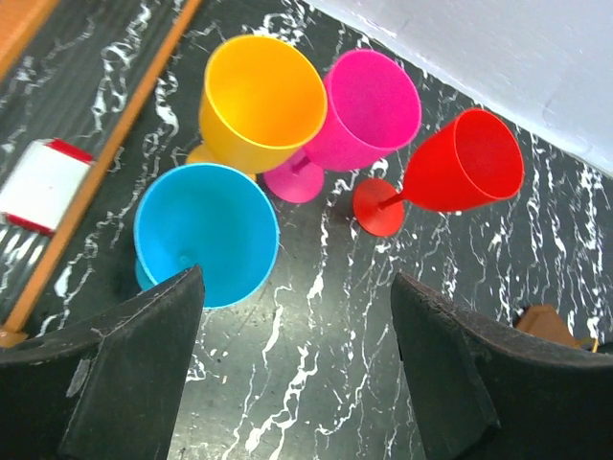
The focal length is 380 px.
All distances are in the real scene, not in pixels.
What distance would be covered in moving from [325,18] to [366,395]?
0.473 meters

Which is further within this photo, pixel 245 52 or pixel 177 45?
pixel 177 45

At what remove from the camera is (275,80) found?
288 millimetres

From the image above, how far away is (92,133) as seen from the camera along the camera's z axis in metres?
0.353

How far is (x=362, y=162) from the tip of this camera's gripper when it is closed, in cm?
18.1

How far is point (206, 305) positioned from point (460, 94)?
0.533 metres

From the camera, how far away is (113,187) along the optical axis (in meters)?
0.352

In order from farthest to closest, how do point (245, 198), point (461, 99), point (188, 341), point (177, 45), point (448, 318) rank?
point (461, 99), point (177, 45), point (245, 198), point (188, 341), point (448, 318)

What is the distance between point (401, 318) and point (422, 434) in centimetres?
3.6

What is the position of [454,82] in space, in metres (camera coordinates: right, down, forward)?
(0.236, -0.228, 0.569)

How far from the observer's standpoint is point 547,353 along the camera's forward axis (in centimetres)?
7.0

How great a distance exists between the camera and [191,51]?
0.411 metres

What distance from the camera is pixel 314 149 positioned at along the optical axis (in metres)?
0.314

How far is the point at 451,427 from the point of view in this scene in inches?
3.43

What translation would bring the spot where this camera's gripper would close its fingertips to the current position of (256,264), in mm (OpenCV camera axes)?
(-26, 2, 93)

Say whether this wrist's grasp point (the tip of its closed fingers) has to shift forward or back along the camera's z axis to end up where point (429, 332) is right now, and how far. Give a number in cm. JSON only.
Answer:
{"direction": "back", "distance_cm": 4.7}

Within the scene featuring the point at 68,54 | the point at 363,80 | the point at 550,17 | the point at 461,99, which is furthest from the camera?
the point at 461,99

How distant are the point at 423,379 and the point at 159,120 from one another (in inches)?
14.30

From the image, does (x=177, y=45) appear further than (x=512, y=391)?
Yes

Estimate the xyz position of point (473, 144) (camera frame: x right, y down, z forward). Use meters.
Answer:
(0.167, -0.085, 0.358)

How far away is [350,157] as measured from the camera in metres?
0.297

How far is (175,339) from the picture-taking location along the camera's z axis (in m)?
0.116

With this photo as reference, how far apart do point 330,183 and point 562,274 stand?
415 millimetres

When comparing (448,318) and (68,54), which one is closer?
(448,318)

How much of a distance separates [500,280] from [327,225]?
0.277 m

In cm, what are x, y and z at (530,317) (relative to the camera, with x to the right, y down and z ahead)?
(32.0, 11.8, 51.6)

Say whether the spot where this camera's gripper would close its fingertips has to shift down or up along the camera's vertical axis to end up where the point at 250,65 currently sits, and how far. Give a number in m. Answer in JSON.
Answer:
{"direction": "up", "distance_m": 0.143}
